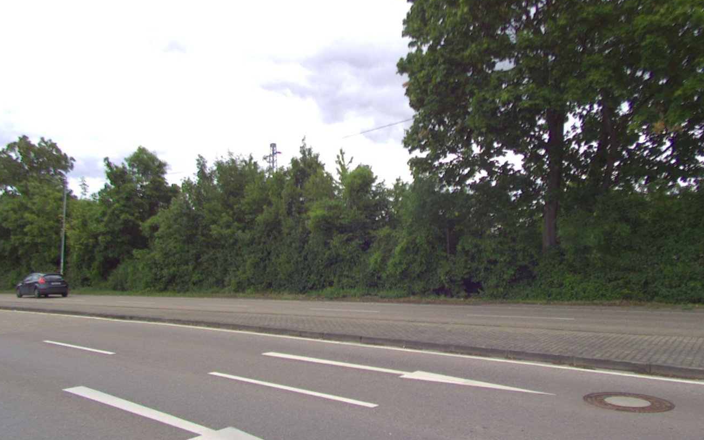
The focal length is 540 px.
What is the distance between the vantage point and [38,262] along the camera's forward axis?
133 feet

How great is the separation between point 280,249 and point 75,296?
13861mm

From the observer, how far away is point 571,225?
18.6 metres

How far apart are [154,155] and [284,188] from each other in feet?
51.6

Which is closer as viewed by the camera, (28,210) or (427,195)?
(427,195)

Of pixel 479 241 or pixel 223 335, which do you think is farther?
pixel 479 241

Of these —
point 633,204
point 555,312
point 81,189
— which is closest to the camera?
point 555,312

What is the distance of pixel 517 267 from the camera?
1999 cm

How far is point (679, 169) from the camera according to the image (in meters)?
17.2

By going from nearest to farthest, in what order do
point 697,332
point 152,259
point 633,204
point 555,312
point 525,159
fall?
point 697,332, point 555,312, point 633,204, point 525,159, point 152,259

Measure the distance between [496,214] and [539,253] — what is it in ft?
7.07

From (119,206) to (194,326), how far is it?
24530 millimetres

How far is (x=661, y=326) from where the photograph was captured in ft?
38.0

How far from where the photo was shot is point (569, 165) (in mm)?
22477

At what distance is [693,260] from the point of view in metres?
16.7

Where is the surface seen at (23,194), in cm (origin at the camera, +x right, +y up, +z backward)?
(-2518, 188, -4185)

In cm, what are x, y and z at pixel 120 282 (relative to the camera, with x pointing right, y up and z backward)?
(-1536, -402, -3585)

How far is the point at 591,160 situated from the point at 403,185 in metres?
8.25

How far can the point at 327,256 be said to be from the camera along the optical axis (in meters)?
24.2

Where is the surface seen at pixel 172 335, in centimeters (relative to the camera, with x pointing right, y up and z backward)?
(-395, -248, -1182)

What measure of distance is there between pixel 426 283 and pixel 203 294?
13.5 metres

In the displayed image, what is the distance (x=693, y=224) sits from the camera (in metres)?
17.1

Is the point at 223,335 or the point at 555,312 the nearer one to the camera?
the point at 223,335
